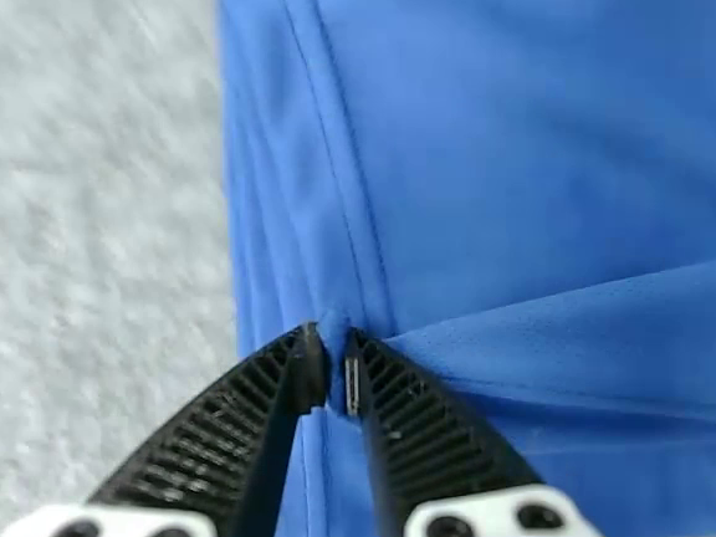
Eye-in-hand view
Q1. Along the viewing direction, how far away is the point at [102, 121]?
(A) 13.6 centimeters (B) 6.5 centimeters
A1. A

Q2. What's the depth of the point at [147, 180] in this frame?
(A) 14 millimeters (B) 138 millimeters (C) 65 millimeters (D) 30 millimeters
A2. B

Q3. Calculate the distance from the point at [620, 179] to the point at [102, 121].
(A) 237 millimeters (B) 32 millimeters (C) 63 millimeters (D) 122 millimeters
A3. D

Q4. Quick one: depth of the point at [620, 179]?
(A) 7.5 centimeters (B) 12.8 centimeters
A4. B

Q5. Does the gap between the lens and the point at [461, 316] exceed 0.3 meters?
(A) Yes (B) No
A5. B

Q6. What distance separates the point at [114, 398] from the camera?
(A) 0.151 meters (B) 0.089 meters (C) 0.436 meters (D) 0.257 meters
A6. A

